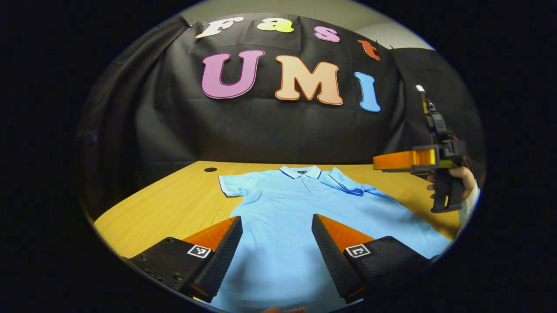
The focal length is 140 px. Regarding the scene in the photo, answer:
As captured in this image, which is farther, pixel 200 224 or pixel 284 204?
pixel 284 204

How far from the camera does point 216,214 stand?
0.773 ft

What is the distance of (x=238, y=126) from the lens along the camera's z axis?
22.87 inches

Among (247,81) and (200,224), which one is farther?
(247,81)

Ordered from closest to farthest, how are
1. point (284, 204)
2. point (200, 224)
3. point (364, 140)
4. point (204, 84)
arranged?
1. point (200, 224)
2. point (284, 204)
3. point (204, 84)
4. point (364, 140)

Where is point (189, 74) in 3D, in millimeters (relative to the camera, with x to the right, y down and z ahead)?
(-451, -488, 464)

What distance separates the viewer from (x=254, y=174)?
47.1 centimetres

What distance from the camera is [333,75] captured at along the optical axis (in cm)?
53.6

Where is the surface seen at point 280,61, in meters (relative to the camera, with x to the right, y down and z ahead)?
(0.008, -0.534, 0.507)

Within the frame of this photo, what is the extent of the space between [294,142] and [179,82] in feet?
2.304

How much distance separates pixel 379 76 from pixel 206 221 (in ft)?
3.582

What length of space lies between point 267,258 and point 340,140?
63.3cm

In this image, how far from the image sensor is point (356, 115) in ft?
1.942

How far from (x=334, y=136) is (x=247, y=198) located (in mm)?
516

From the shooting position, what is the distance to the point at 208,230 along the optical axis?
0.321ft

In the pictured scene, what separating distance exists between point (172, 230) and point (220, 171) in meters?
0.367

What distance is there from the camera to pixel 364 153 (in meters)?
0.645

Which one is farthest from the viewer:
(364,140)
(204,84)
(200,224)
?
(364,140)

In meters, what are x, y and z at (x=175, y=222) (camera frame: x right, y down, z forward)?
(-0.193, 0.133, 0.182)

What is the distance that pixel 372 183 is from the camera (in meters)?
0.397

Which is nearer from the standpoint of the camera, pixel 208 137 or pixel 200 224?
pixel 200 224

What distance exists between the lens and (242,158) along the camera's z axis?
632mm

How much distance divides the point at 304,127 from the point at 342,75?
0.397 meters
